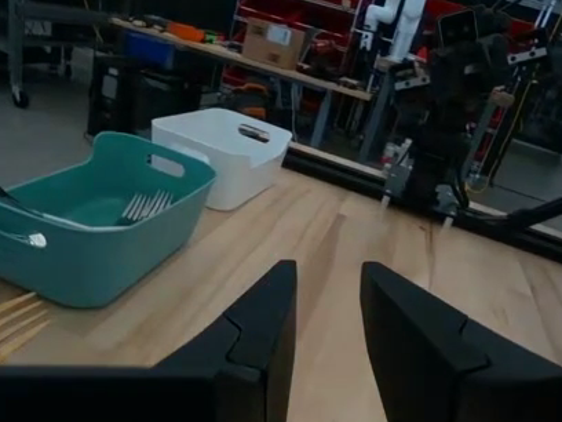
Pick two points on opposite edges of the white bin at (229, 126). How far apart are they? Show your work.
Physical size ≈ 18.5 cm
Edge pixels: (151, 133), (274, 178)
Apparent size = √((274 − 151)² + (178 − 133)²) = 131 px
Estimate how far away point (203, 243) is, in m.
0.485
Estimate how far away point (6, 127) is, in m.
2.830
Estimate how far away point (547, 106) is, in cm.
472.3
